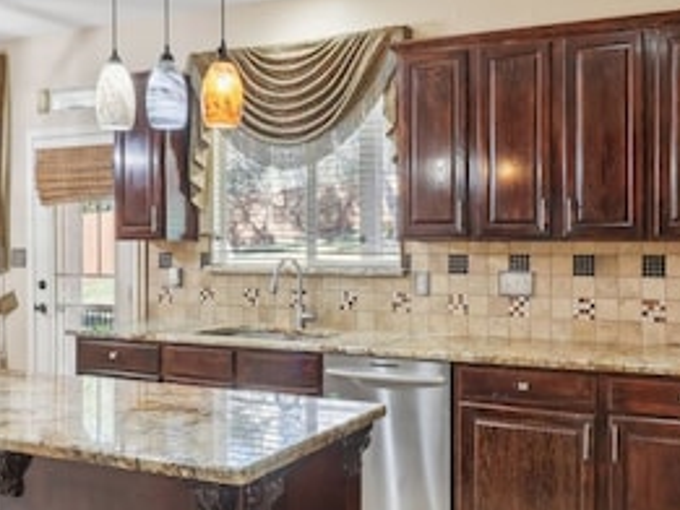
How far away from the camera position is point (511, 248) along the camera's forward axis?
13.7 ft

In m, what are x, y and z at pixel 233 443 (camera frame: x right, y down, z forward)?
(-0.25, 0.45, 1.97)

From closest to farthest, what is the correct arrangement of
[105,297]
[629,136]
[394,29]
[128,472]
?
[128,472] → [629,136] → [394,29] → [105,297]

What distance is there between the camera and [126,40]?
5323 millimetres

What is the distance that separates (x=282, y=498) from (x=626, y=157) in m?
2.32

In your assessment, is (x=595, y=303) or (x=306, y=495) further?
(x=595, y=303)

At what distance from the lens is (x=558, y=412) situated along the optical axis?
11.3 ft

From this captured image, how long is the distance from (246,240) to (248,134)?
2.08 ft

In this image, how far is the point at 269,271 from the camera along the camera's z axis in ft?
15.9

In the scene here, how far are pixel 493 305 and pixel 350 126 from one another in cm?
124

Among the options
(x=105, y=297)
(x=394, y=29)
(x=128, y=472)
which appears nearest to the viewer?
(x=128, y=472)

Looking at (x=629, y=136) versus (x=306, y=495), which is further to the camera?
(x=629, y=136)

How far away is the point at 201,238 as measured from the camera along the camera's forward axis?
5.00 meters

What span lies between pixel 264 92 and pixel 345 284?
3.88 ft

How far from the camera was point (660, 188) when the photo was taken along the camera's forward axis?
354cm

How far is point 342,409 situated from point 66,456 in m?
0.75

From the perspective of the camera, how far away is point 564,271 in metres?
4.06

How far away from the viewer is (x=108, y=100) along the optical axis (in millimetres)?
2796

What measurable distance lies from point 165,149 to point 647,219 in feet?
8.84

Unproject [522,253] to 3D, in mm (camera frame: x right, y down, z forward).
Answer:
(913, -7, 4149)

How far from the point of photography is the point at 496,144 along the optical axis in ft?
12.7

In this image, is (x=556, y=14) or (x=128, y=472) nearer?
(x=128, y=472)

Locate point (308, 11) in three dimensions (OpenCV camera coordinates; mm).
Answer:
(-178, -1392, 4720)
